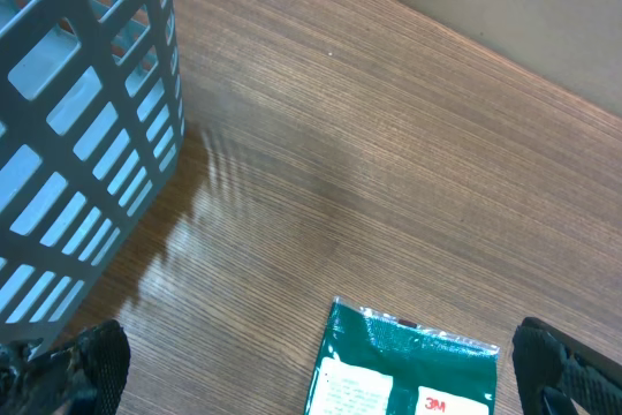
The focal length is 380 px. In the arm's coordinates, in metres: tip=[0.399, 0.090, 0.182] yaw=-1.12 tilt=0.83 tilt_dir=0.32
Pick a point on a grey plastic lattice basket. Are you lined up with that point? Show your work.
Grey plastic lattice basket: pixel (70, 121)
Going straight down, the gripper lands at: (282, 348)
Gap right in the picture ≈ -0.095 m
Gap up in the picture ≈ 0.081 m
Picture right, in the arm's axes = (cos(yaw), sin(yaw)) = (cos(-1.12), sin(-1.12)) = (0.436, -0.900)
Picture up, in the arm's axes = (-sin(yaw), cos(yaw)) = (0.900, 0.436)
Move = gap right · picture right + gap up · picture up = -0.095 · (0.436, -0.900) + 0.081 · (0.900, 0.436) = (0.031, 0.121) m
New position = tip + move = (0.399, 0.090) + (0.031, 0.121) = (0.430, 0.211) m
Length of the move = √(0.031² + 0.121²) = 0.125 m
Lined up (within 0.02 m)? 0.125 ≥ 0.02, so no
